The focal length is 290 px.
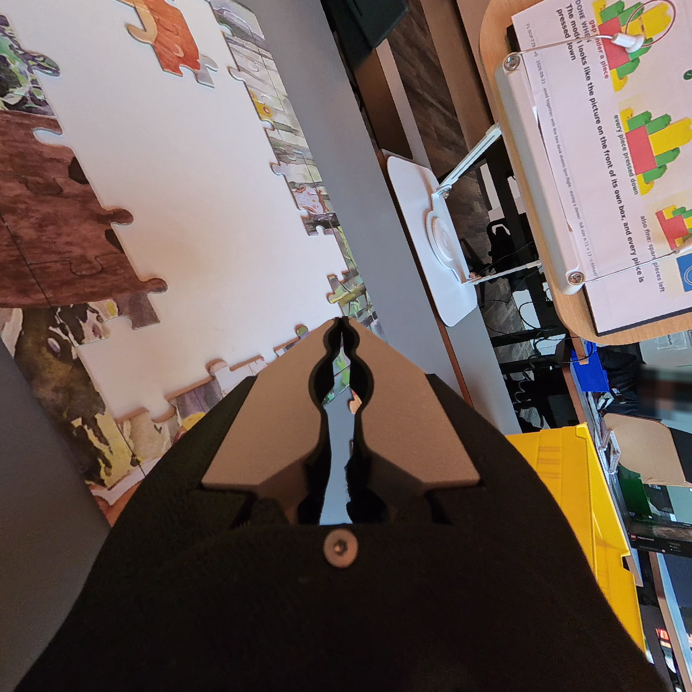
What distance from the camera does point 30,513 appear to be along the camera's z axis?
0.097 metres

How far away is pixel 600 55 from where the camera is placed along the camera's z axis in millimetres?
235

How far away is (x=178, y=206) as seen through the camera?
0.508 feet

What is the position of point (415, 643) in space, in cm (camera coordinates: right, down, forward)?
(1.0, 4.1, 4.0)

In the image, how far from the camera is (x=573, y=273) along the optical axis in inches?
10.13

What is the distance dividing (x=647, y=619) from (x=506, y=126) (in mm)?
2530

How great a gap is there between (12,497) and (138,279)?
3.54 inches

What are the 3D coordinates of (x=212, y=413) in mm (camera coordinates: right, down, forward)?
(-38, 19, 82)

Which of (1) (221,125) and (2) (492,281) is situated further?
(2) (492,281)

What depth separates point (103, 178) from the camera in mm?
132

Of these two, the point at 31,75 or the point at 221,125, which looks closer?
the point at 31,75

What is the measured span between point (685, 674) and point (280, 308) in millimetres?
2729

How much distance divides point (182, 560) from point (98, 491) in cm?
9.1

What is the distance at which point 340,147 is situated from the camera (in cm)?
28.3

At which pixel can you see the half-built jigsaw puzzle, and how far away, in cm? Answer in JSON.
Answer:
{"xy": [56, 224], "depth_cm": 11.7}

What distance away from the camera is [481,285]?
8.287 ft

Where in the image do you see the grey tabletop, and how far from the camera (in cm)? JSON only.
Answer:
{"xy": [359, 157], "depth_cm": 30.5}

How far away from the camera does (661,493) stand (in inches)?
124.31

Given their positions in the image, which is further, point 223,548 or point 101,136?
point 101,136
